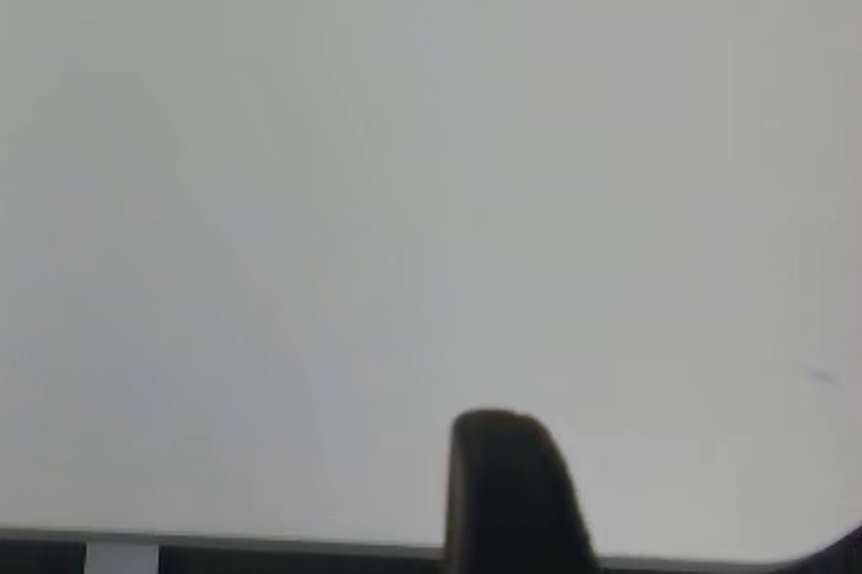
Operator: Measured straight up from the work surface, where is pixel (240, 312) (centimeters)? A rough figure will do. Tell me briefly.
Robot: Measured up from the work surface, pixel (240, 312) is at 0 cm.
